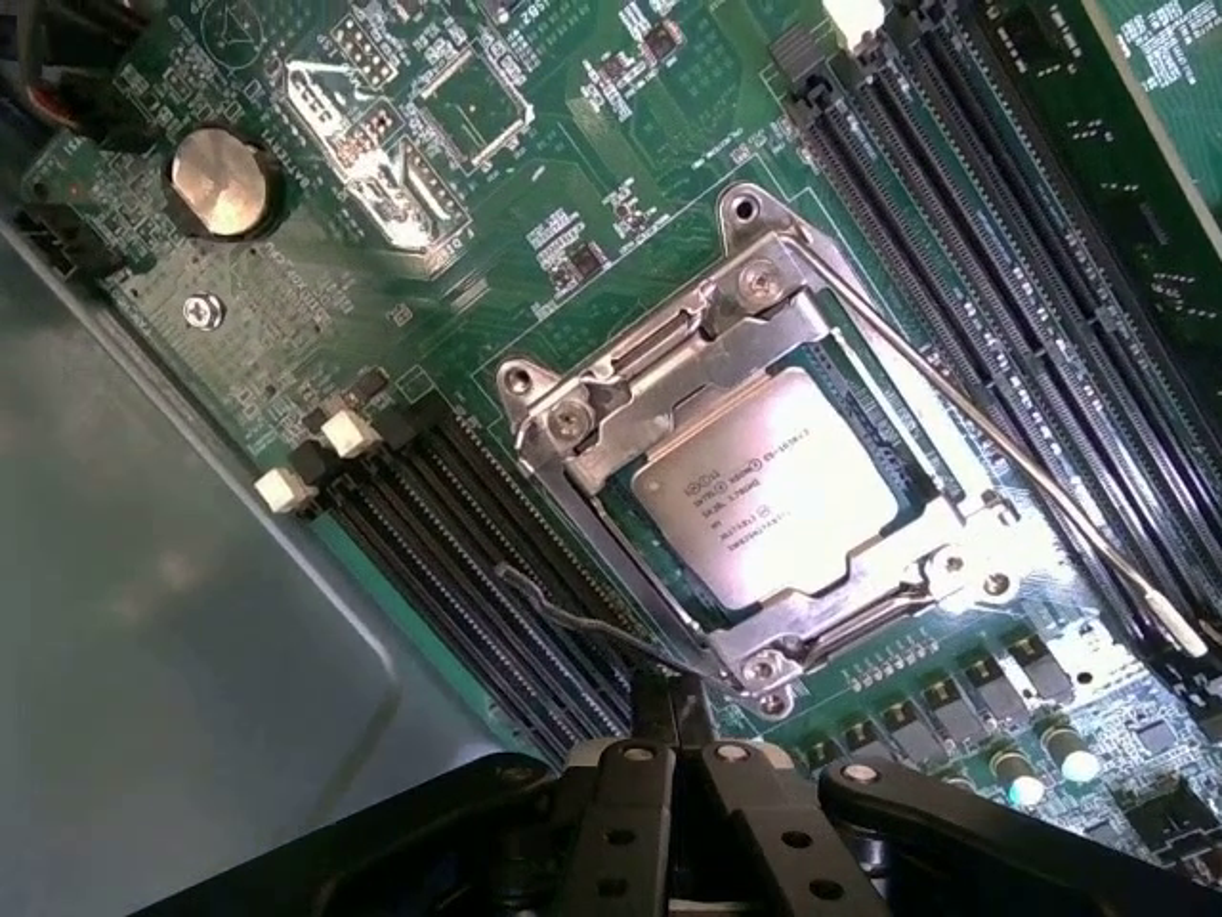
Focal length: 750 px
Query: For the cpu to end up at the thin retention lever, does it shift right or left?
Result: right
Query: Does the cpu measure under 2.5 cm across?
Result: No
